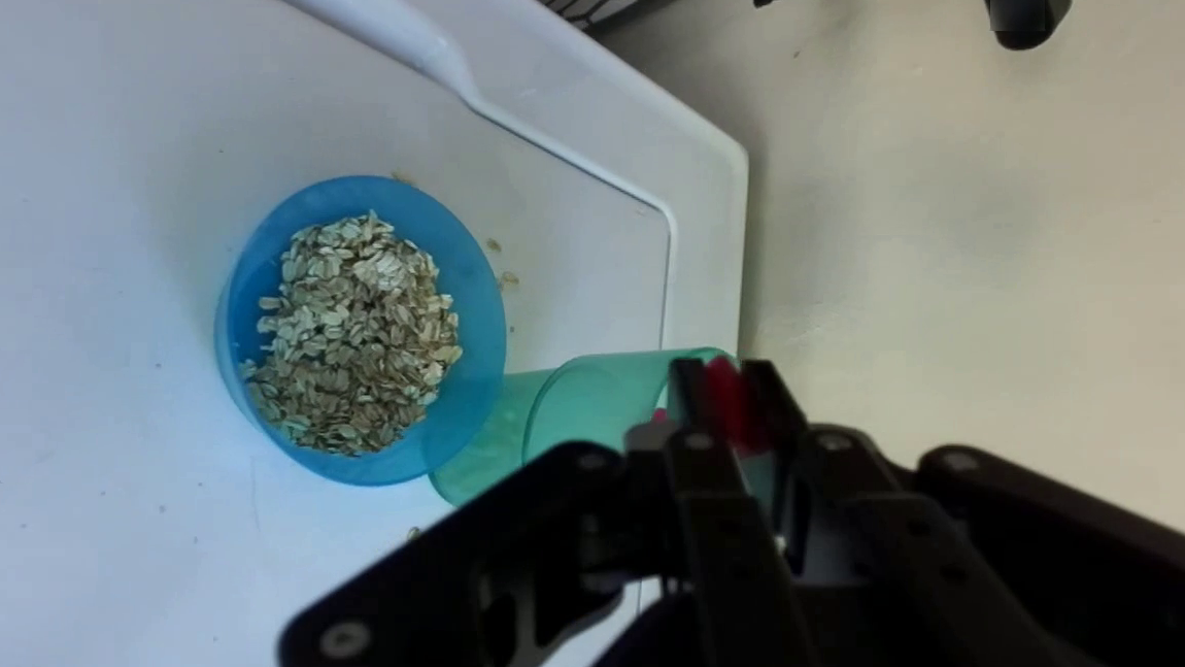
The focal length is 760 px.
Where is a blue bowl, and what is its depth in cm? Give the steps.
Pixel: (340, 198)
Endpoints: (257, 229), (475, 433)
Size in pixels = √((475 − 257)² + (433 − 229)²) = 299 px
Physical size ≈ 11.7 cm
Depth = focal length × physical size ÷ size in pixels = 760 × 11.7 ÷ 299 = 29.7 cm
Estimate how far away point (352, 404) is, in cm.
31.2
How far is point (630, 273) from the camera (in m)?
0.48
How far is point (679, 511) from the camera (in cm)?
10.2
